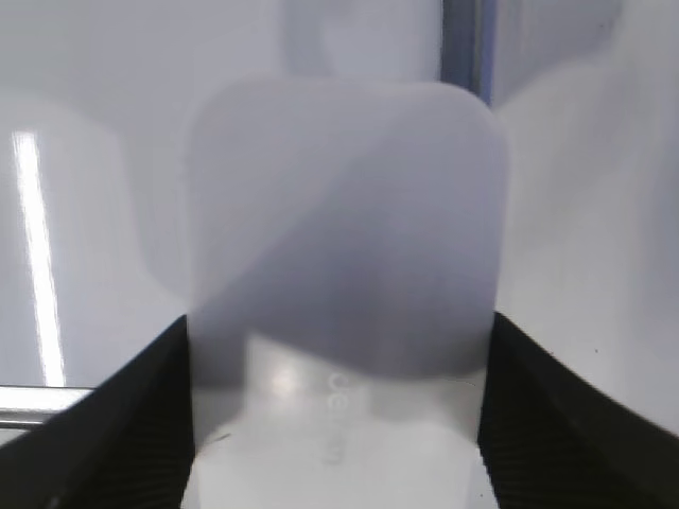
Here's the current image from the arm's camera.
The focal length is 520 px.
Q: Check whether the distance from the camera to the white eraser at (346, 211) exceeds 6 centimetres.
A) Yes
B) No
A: A) Yes
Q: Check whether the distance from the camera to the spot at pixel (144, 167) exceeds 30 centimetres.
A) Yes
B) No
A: B) No
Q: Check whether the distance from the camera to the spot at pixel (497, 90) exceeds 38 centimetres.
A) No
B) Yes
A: A) No
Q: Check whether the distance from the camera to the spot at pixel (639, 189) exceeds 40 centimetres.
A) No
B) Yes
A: A) No
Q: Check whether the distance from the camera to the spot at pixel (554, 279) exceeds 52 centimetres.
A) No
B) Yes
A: A) No
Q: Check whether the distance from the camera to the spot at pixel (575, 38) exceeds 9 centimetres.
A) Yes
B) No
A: A) Yes
